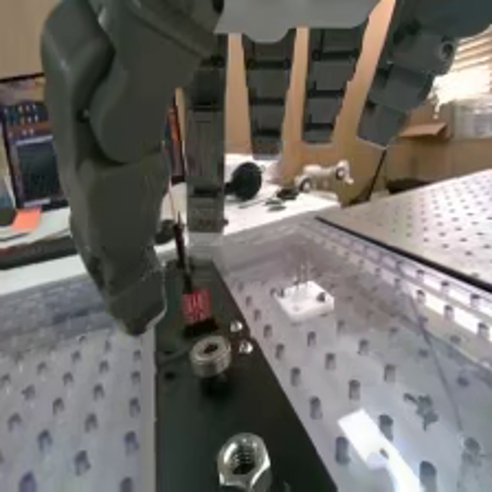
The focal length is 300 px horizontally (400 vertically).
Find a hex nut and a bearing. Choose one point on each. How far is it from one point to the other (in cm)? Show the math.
Hex nut: at (244, 460), depth: about 11.5 cm
Bearing: at (211, 354), depth: about 17.0 cm
Offset in the image plane: about 2.5 cm
Depth offset = 17.0 - 11.5 = 5.5 cm
Straight-line distance = sqrt(offset in the image plane^2 + depth offset^2) = sqrt(2.5^2 + 5.5^2) = 6.0 cm
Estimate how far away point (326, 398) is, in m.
0.16
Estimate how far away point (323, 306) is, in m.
0.24
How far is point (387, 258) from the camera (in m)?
0.31
